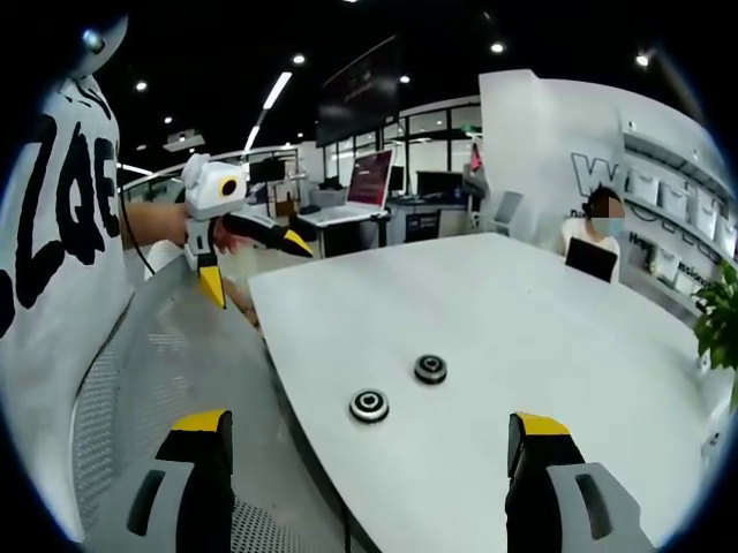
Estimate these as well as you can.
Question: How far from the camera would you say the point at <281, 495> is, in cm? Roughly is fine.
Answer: 14

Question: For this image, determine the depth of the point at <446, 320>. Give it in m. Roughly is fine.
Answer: 0.43

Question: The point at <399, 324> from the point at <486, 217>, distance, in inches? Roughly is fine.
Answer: 92

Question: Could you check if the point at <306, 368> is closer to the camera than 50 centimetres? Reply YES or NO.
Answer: YES

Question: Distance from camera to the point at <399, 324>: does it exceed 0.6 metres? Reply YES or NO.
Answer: NO

